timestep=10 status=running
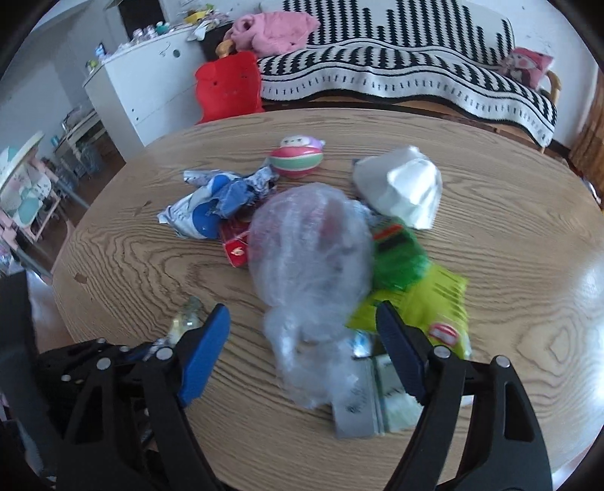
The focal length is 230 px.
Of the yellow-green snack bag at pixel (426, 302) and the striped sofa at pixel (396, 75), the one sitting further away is the striped sofa.
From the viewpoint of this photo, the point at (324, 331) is 13.7 centimeters away.
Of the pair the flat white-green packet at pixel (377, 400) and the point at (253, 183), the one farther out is the point at (253, 183).
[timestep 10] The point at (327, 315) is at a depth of 13.7 centimeters.
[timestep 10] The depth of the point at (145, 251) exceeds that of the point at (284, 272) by 10.5 centimeters.
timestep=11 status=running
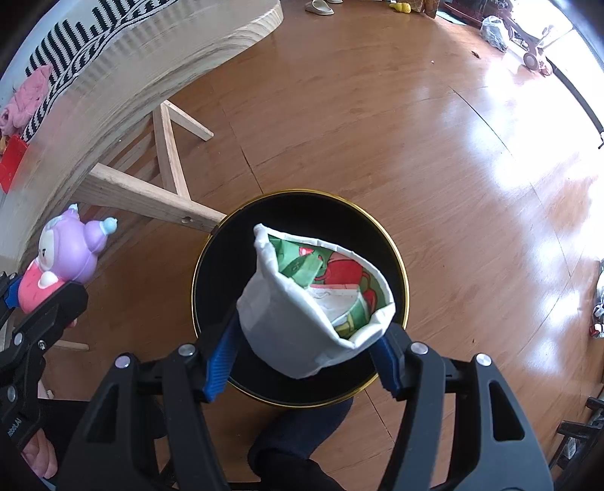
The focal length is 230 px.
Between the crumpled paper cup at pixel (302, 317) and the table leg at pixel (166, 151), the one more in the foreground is the crumpled paper cup.
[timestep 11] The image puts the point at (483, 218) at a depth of 46.4 centimeters.
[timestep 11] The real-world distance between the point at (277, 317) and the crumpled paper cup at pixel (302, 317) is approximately 1.0 centimeters.
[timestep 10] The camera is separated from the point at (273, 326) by 14.5 centimeters.
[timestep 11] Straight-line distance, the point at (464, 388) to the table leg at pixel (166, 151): 46.7 centimeters.
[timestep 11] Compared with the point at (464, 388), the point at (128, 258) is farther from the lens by 50.0 centimeters.
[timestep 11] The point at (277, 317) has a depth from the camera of 6.9 centimeters.
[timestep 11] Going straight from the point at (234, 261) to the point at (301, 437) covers 33.9 centimeters.
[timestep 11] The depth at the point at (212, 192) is 56.7 centimeters.
